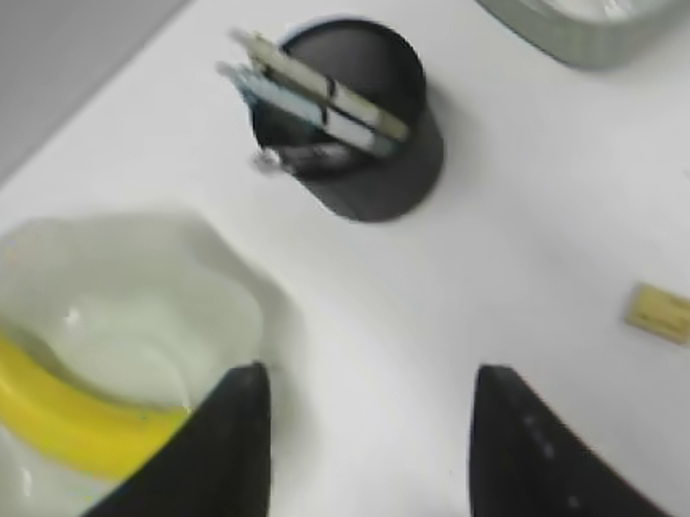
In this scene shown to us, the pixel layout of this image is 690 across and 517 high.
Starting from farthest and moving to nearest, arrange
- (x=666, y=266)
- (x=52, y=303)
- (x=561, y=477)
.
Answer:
(x=52, y=303), (x=666, y=266), (x=561, y=477)

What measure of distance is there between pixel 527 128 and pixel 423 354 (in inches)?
5.38

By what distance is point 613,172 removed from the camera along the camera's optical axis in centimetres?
41.9

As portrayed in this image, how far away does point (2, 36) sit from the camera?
1.355 feet

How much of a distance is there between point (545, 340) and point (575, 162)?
9.7 cm

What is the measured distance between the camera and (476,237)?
0.43 meters

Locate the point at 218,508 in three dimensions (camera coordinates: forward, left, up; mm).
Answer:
(88, 14, -27)

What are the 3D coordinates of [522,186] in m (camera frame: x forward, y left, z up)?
(0.427, -0.097, 0.039)

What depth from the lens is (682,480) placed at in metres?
0.39

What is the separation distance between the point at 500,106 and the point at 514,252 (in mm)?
83

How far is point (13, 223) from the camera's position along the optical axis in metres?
0.49

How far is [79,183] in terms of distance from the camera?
48.2cm

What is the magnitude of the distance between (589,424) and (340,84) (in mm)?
212

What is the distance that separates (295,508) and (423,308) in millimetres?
125

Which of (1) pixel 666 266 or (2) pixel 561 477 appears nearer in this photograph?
(2) pixel 561 477

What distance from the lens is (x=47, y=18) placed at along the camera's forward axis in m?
0.43

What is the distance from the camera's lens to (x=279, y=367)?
1.441ft

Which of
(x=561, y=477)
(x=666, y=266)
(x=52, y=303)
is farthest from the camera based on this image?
(x=52, y=303)

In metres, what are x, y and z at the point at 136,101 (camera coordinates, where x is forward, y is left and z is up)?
(0.483, 0.129, 0.097)

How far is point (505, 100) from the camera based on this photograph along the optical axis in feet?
1.43

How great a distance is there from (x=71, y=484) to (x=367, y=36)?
29.4 cm

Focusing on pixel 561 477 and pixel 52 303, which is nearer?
pixel 561 477
